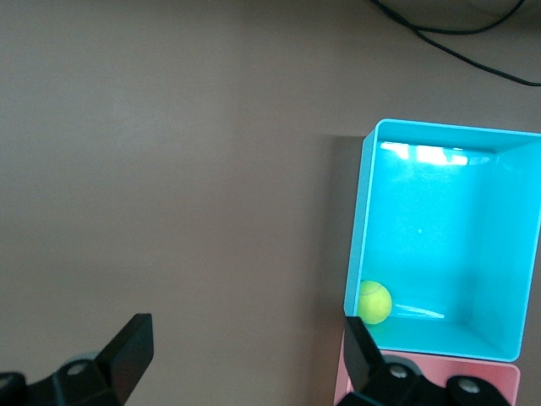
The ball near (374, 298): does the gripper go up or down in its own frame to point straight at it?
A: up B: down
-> B: down
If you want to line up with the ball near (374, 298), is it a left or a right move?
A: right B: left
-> A: right
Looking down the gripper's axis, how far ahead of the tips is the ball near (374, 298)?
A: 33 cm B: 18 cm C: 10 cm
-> A: 33 cm
